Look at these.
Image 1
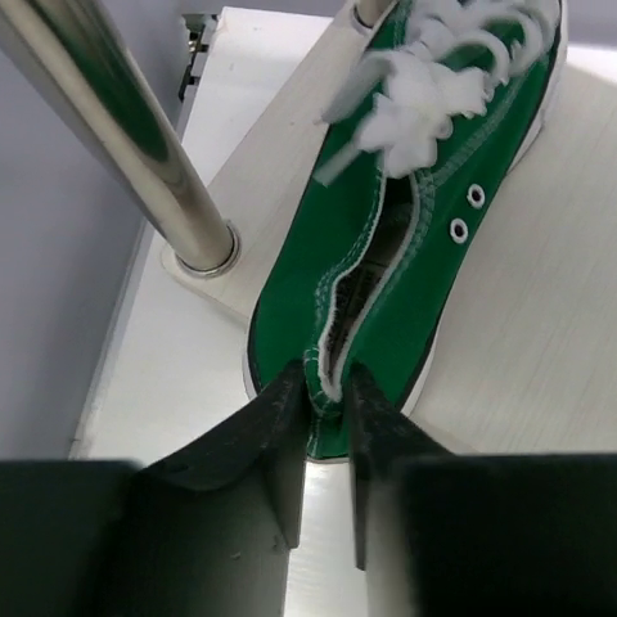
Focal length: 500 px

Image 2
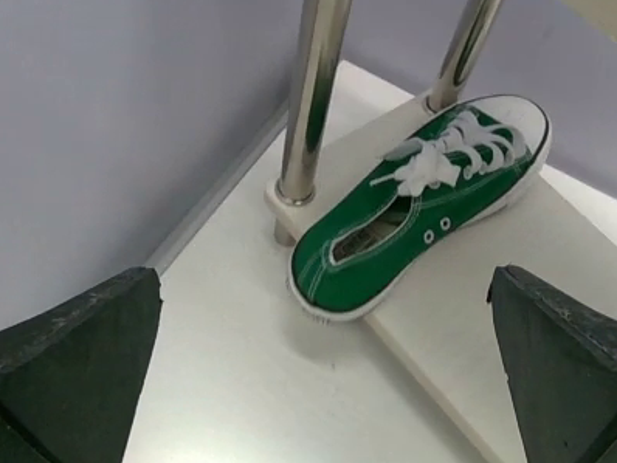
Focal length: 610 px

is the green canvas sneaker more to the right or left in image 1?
right
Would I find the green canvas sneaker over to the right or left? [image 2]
right
